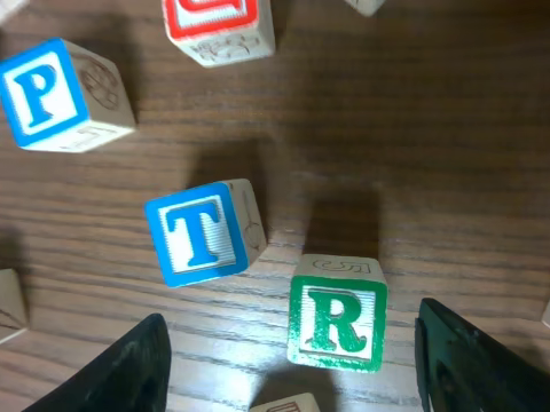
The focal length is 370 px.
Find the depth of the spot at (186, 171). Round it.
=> 15 centimeters.
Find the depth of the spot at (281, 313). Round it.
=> 15 centimeters.
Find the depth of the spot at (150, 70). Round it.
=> 15 centimeters.
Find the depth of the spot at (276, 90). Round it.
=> 14 centimeters.
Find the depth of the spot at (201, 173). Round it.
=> 15 centimeters.
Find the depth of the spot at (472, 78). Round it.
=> 13 centimeters.
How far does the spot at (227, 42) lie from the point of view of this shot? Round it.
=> 12 centimeters.
